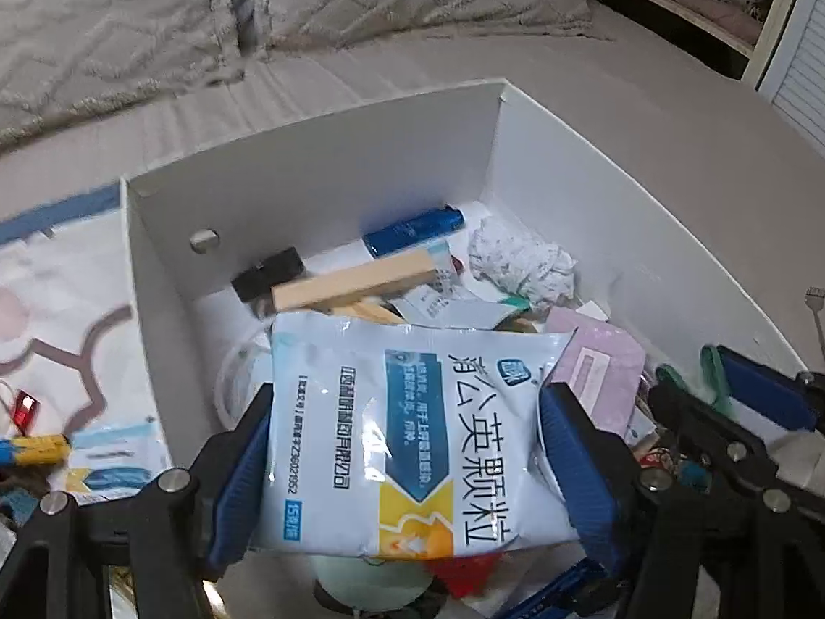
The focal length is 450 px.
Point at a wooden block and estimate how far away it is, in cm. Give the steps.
Location: (354, 283)
Opposite edges: (272, 307), (436, 263)
Apparent size = sqrt((436 - 272)**2 + (307 - 263)**2) = 170 px
Real size ~ 10.1 cm
Depth = focal length * real size / apparent size = 450 * 10.1 / 170 = 26.7 cm
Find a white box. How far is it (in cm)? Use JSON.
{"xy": [343, 142], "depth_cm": 26.8}
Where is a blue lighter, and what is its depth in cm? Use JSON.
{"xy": [413, 230], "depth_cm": 33.6}
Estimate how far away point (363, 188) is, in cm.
30.2
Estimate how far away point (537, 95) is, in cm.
54.7
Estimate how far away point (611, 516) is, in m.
0.07
